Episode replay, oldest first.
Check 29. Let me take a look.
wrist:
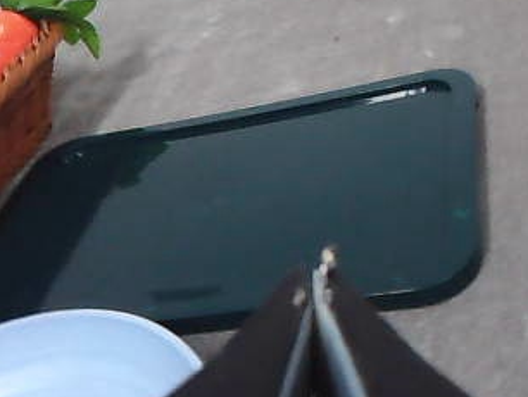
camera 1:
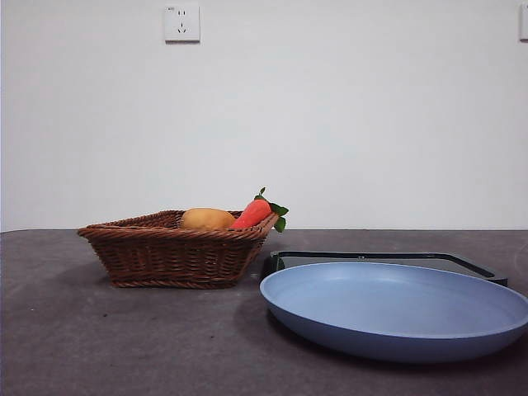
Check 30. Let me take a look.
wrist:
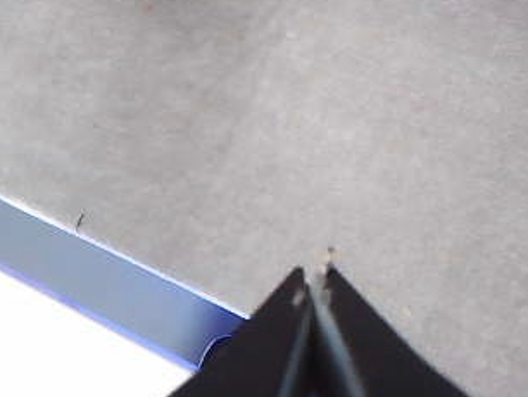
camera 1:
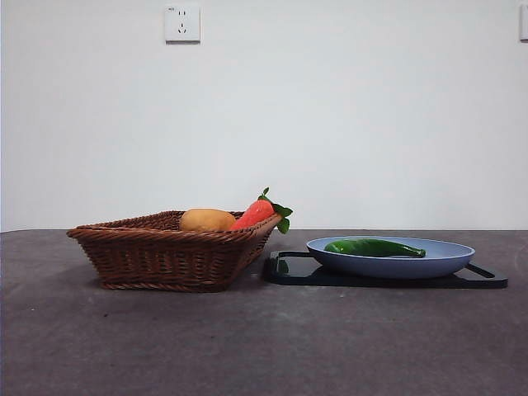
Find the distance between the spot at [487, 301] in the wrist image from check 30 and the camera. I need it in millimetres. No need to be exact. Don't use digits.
three hundred eighty-one millimetres
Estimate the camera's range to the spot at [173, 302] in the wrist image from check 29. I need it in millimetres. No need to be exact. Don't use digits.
three hundred forty-two millimetres
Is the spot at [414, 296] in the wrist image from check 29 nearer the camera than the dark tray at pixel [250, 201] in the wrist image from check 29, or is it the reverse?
the spot at [414, 296] in the wrist image from check 29
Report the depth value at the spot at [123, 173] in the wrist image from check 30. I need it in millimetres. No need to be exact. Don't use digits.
four hundred eighty-two millimetres
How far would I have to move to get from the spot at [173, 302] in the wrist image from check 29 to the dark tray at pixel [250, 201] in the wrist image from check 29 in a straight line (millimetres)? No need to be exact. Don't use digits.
sixty-six millimetres
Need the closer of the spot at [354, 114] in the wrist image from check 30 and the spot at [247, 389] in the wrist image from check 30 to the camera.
the spot at [247, 389] in the wrist image from check 30
